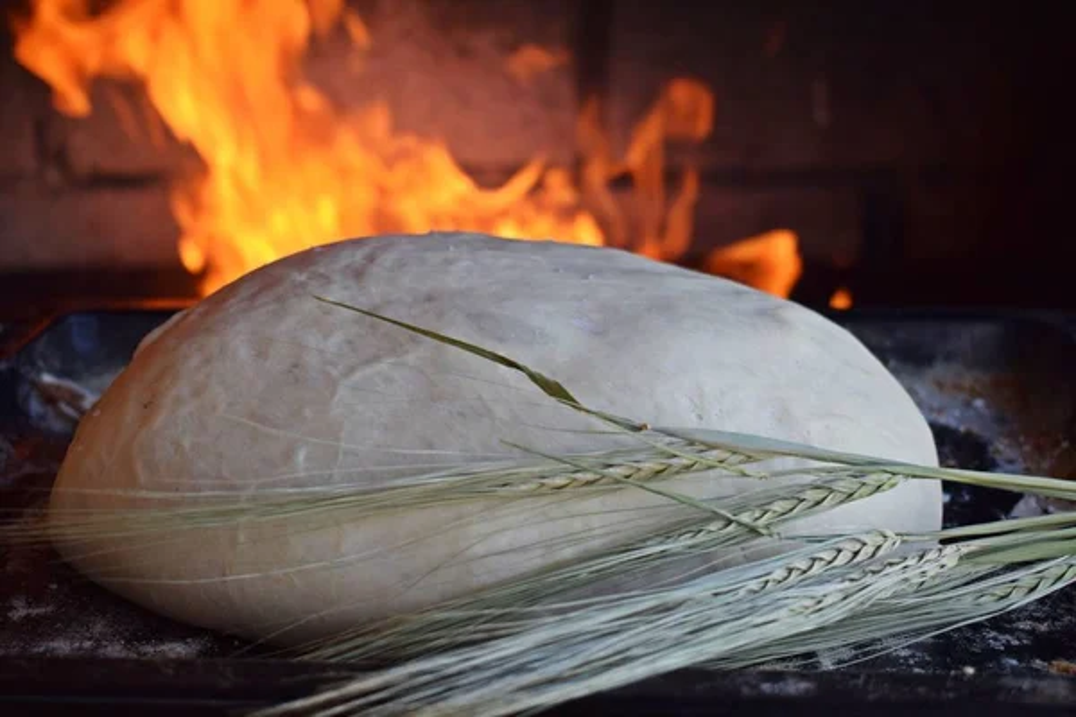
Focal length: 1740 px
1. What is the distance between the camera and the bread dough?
0.514 m
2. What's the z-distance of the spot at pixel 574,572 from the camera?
0.477 m
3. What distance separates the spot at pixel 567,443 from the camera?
0.505 m
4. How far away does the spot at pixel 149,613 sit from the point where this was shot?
0.542 m
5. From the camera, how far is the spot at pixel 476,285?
0.555 m
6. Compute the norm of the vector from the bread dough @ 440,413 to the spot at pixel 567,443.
0.040 m
